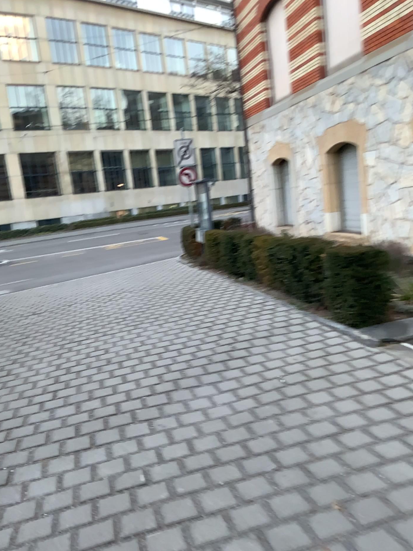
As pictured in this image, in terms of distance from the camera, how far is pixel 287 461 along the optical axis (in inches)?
102

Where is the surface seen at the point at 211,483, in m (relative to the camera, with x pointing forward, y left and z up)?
(2.47, -0.03, -1.08)

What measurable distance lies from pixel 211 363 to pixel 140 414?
3.30ft

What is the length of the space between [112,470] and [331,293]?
285 centimetres

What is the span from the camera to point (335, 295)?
4.71m

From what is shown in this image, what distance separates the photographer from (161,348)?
4832mm

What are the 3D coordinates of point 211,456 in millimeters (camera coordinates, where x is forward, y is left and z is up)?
(2737, -31, -1045)

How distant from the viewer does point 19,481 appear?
2.77 metres

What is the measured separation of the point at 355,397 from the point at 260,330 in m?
1.83

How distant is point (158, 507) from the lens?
233 cm

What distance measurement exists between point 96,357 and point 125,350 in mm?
298

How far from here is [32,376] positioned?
14.7 ft

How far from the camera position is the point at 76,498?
8.25 ft

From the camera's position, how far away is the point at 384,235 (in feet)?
16.1

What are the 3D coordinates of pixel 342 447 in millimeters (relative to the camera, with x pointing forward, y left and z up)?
(2639, -756, -958)

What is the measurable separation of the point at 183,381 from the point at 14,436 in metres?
1.33

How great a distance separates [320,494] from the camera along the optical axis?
7.40ft

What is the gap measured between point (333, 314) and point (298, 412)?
1951 millimetres
